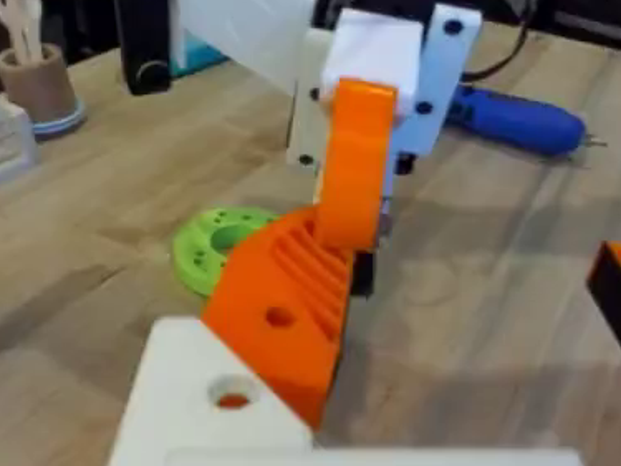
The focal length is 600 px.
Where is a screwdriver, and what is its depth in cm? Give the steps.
Position in the image: (532, 125)
Edges: (519, 146), (532, 102)
Size in pixels = √((532 − 519)² + (146 − 102)²) = 46 px
True size ≈ 4.3 cm
Depth = focal length × true size ÷ size in pixels = 600 × 4.3 ÷ 46 = 56.1 cm
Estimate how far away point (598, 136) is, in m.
0.622
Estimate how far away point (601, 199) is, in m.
0.528
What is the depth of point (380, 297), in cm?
41.8
